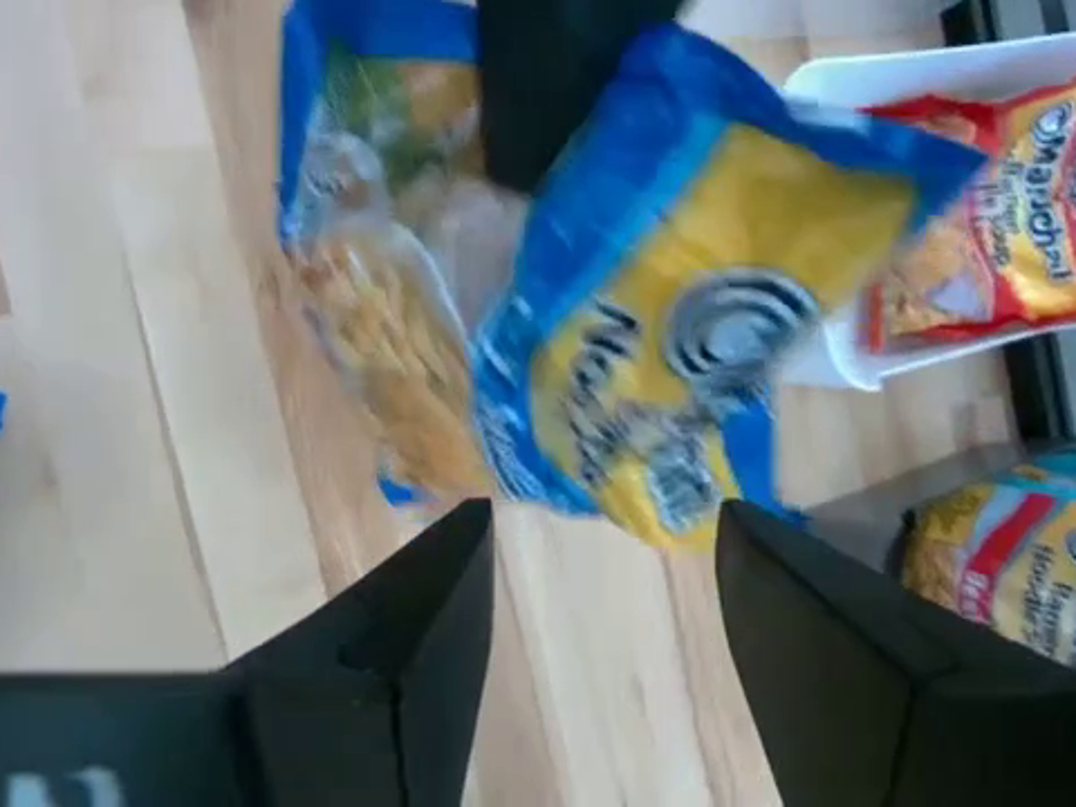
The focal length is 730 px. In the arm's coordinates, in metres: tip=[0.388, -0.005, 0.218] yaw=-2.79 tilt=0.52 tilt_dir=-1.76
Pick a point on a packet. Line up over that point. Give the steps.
Packet: at (727, 202)
Going straight down, the gripper lands at: (420, 491)
Gap right in the image ≈ 0.020 m
Gap up in the image ≈ 0.052 m
Image right, in the arm's axes = (cos(yaw), sin(yaw)) = (cos(-2.79), sin(-2.79)) = (-0.939, -0.344)
Image up, in the arm's axes = (-sin(yaw), cos(yaw)) = (0.344, -0.939)
Move = gap right × image right + gap up × image up = 0.020 × (-0.939, -0.344) + 0.052 × (0.344, -0.939) = (-0.001, -0.056) m
New position = tip + move = (0.388, -0.005) + (-0.001, -0.056) = (0.387, -0.061) m
Length of the move = √((-0.001)² + (-0.056)²) = 0.056 m
Lined up before the move (within 0.02 m)? 0.056 ≥ 0.02, so no
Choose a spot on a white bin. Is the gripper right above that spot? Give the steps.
White bin: at (991, 70)
Going straight down, the gripper lands at: (420, 491)
Gap right in the image ≈ 0.264 m
Gap up in the image ≈ 0.203 m
Image right, in the arm's axes = (cos(yaw), sin(yaw)) = (cos(-2.79), sin(-2.79)) = (-0.939, -0.344)
Image up, in the arm's axes = (-sin(yaw), cos(yaw)) = (0.344, -0.939)
Move = gap right × image right + gap up × image up = 0.264 × (-0.939, -0.344) + 0.203 × (0.344, -0.939) = (-0.178, -0.281) m
New position = tip + move = (0.388, -0.005) + (-0.178, -0.281) = (0.210, -0.286) m
Length of the move = √((-0.178)² + (-0.281)²) = 0.333 m
Lined up (within 0.02 m)? 0.333 ≥ 0.02, so no
